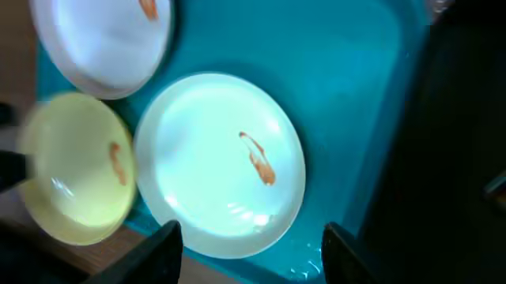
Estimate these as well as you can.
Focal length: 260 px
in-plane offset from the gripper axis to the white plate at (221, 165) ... left 34 millimeters and down 75 millimeters
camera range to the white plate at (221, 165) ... 291 millimeters
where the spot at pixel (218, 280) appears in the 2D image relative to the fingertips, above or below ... below
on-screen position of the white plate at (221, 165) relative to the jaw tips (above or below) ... above
